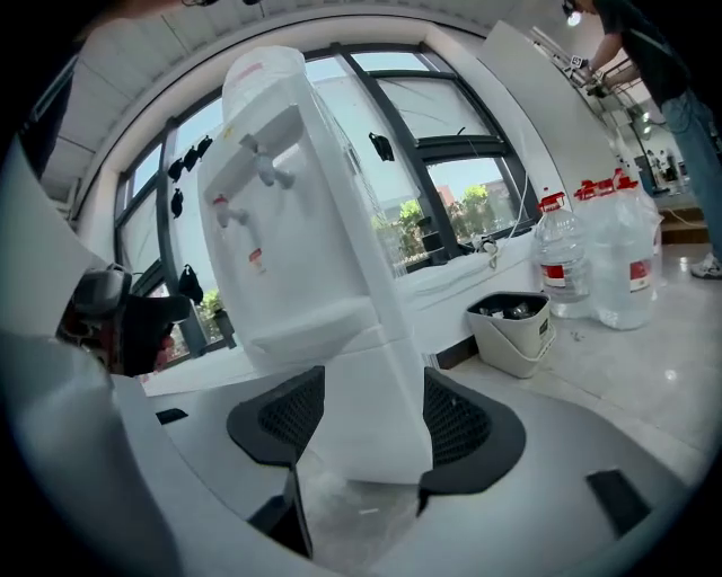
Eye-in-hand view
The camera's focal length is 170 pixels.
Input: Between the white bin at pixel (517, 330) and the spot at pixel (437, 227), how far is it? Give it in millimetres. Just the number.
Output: 642
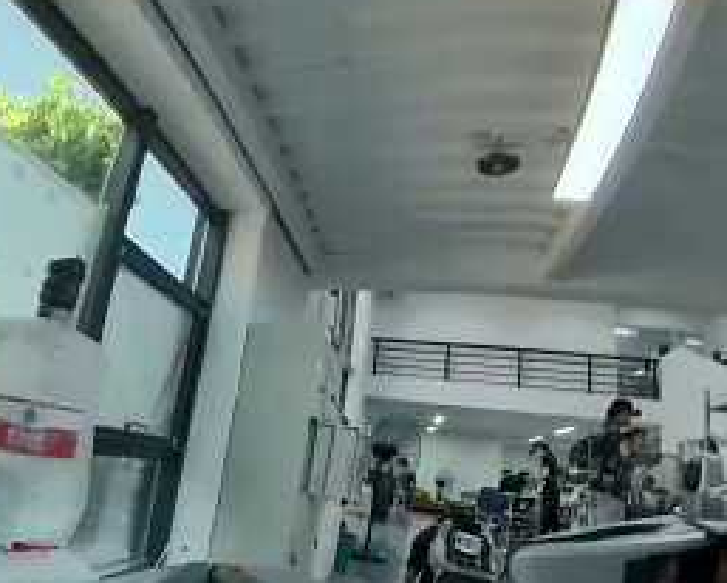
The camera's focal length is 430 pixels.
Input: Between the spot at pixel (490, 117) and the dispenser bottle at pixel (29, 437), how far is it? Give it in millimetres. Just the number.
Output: 2434
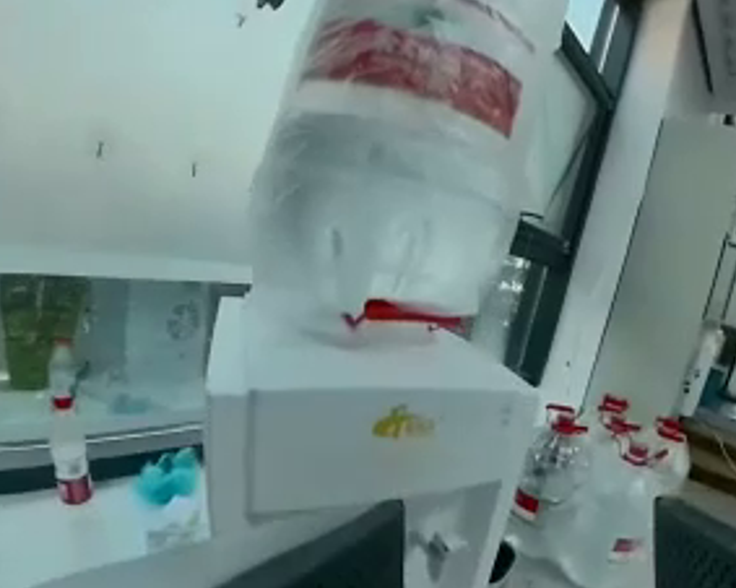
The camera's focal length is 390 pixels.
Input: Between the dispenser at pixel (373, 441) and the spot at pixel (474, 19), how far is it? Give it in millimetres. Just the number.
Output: 350
